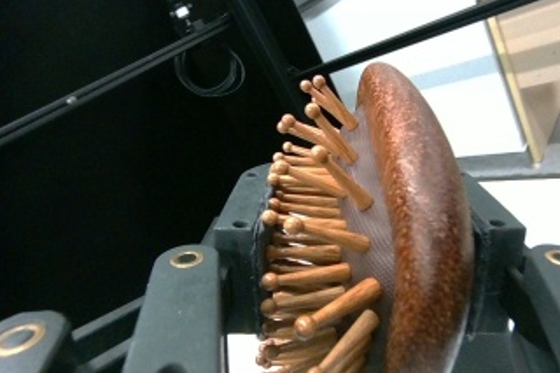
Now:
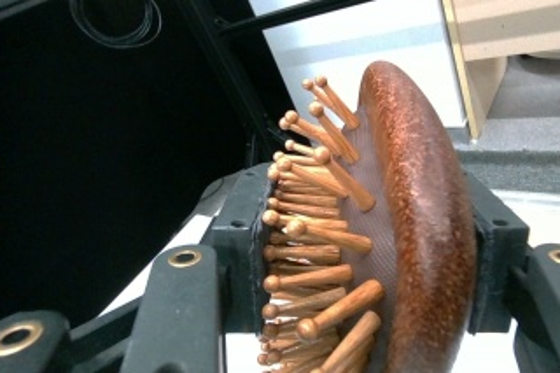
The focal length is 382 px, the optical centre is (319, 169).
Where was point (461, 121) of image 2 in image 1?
[521, 146]
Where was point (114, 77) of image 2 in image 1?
[206, 121]
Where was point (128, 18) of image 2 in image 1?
[218, 72]
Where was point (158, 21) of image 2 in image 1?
[241, 73]
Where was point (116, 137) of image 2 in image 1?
[206, 171]
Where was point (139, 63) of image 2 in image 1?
[225, 109]
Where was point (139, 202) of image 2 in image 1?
hidden
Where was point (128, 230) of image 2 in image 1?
hidden
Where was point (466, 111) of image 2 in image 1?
[525, 136]
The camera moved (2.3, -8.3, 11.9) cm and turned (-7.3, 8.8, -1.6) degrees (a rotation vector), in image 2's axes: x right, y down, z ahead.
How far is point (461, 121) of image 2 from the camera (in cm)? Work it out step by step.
Match in image 1: (521, 146)
Lens distortion: small
With the camera's turn undone = (521, 146) rotated by (7.3, -8.8, 1.6) degrees = (454, 104)
Parallax in y = 104 - 121 = -17 px
Pixels from centre = 104 - 169 = -65 px
Depth = (focal length * move down - pixels from centre * move ahead) / parallax = (382 * (-8.3) - (-65) * 11.9) / (-17) = (-3170.6 - (-773.5)) / (-17) = -2397.1 / (-17) = 141.0 cm
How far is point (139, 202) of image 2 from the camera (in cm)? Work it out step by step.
Match in image 1: hidden, so can't triangulate
Estimated depth ≈ 135.6 cm
